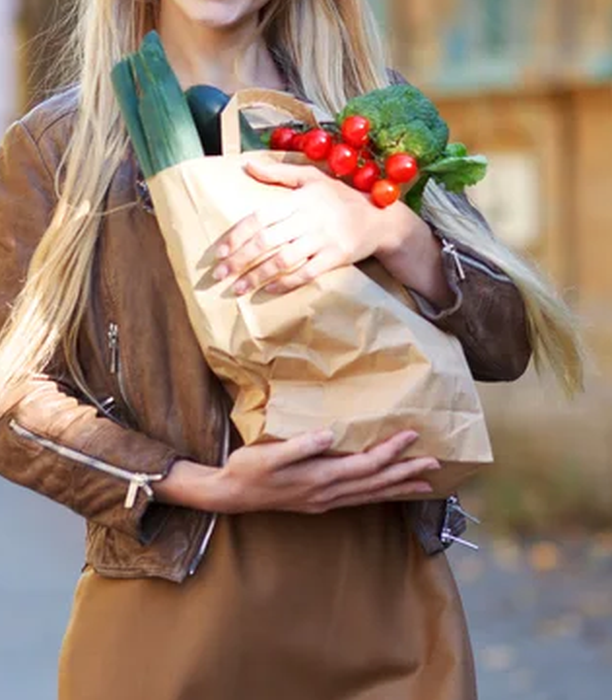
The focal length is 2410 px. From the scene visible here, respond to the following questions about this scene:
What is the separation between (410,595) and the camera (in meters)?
2.99

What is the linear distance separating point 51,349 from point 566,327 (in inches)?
25.5

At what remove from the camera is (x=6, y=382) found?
2.97m

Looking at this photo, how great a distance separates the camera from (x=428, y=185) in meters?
3.06

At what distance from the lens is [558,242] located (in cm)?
1062

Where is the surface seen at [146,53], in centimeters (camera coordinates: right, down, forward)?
(-19, -35, 287)

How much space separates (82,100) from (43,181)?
0.38 feet

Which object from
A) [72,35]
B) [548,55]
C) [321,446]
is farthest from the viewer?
[548,55]

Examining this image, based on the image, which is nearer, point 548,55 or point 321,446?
point 321,446

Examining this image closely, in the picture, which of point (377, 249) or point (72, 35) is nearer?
point (377, 249)

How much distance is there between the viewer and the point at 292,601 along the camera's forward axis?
2.93m

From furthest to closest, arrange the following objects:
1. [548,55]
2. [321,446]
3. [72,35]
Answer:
[548,55] → [72,35] → [321,446]

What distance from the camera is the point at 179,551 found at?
2932 millimetres

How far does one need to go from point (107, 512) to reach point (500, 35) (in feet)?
28.5

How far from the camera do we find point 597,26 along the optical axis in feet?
33.6

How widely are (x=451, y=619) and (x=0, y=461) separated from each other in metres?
0.59

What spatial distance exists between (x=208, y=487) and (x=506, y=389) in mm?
8092

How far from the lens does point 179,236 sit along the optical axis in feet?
9.05

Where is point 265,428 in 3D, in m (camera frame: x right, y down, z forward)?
(-0.05, 0.09, 2.77)

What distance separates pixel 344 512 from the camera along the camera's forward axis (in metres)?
2.95

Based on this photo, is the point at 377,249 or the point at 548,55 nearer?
the point at 377,249

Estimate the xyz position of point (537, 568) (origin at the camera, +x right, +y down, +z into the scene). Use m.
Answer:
(0.86, 0.82, 9.03)

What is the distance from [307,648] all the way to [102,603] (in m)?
0.27
